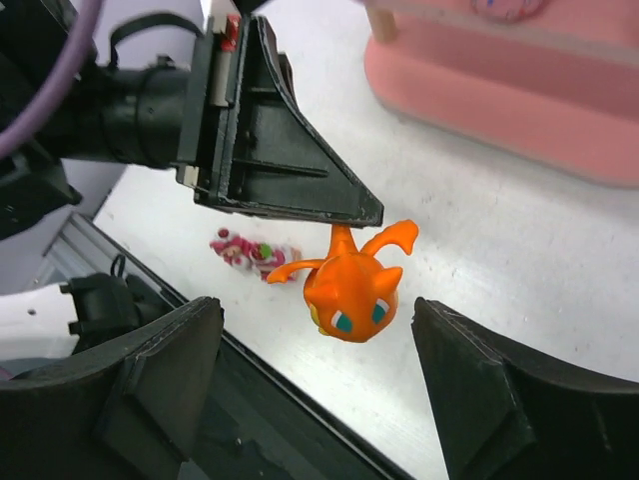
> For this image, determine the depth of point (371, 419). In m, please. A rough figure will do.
0.42
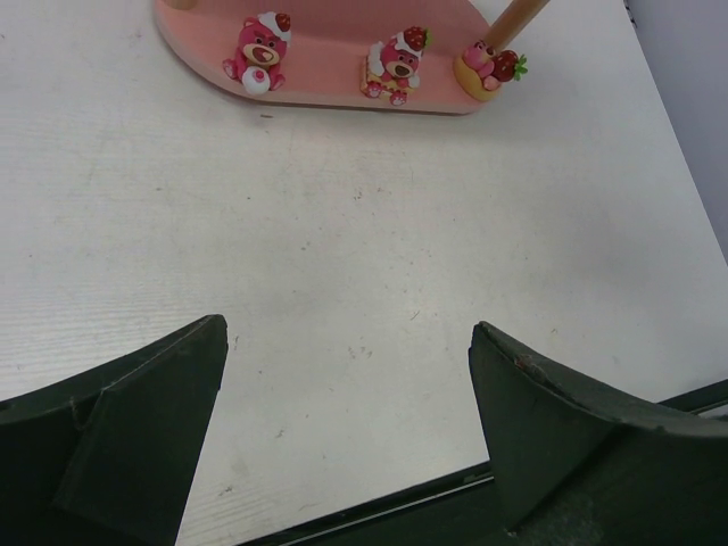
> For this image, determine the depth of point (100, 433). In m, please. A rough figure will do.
0.08
